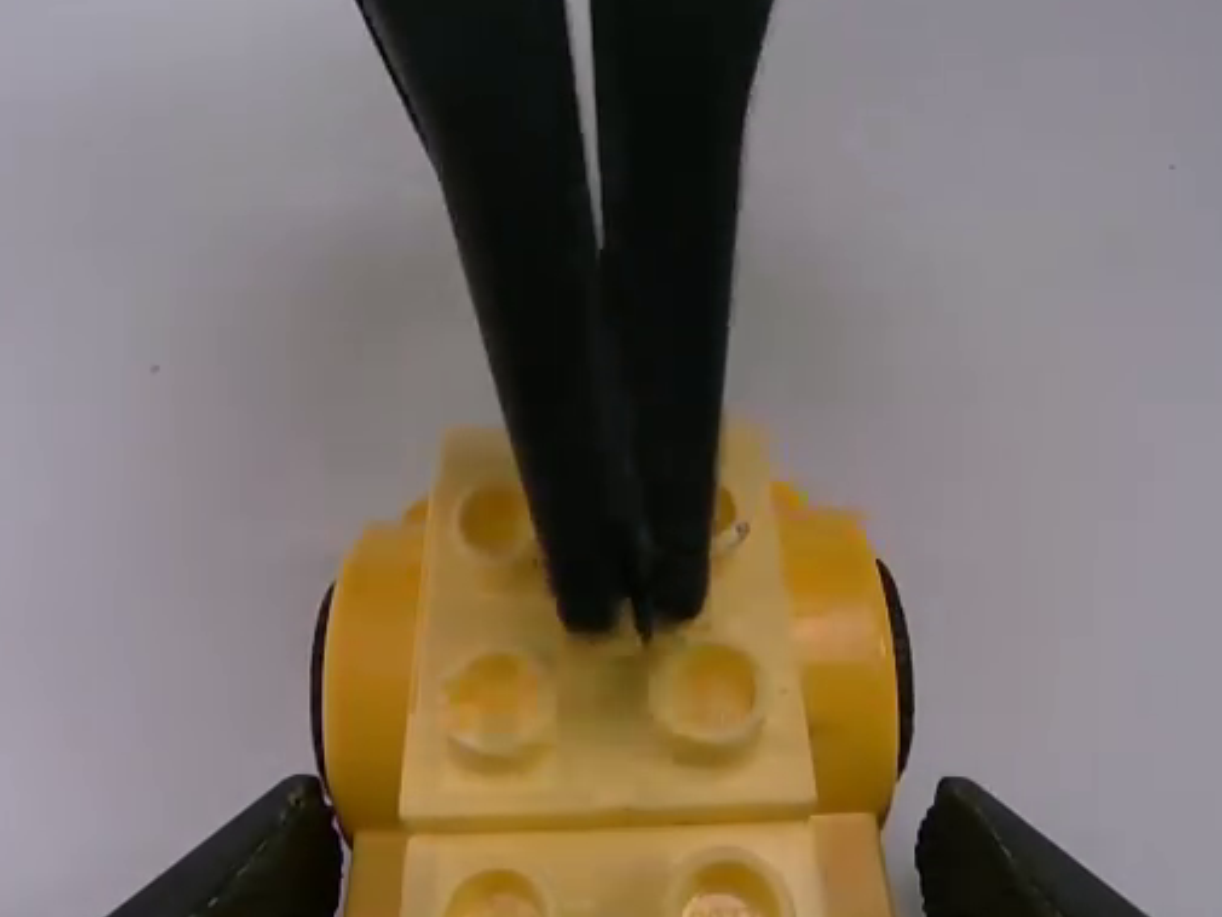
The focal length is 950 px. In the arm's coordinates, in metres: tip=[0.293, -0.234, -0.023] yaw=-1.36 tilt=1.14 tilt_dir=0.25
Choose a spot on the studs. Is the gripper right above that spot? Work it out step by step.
Studs: at (710, 690)
Going straight down, the gripper lands at: (620, 833)
Error right in the picture ≈ 0.010 m
Error up in the picture ≈ 0.003 m
Picture right, in the arm's axes = (cos(yaw), sin(yaw)) = (cos(-1.36), sin(-1.36)) = (0.209, -0.978)
Picture up, in the arm's axes = (-sin(yaw), cos(yaw)) = (0.978, 0.209)
Move = error right × picture right + error up × picture up = 0.010 × (0.209, -0.978) + 0.003 × (0.978, 0.209) = (0.005, -0.009) m
Target = tip + move = (0.293, -0.234) + (0.005, -0.009) = (0.298, -0.243) m
Length of the move = √(0.005² + (-0.009)²) = 0.010 m
Lined up (within 0.02 m)? 0.010 < 0.02, so yes
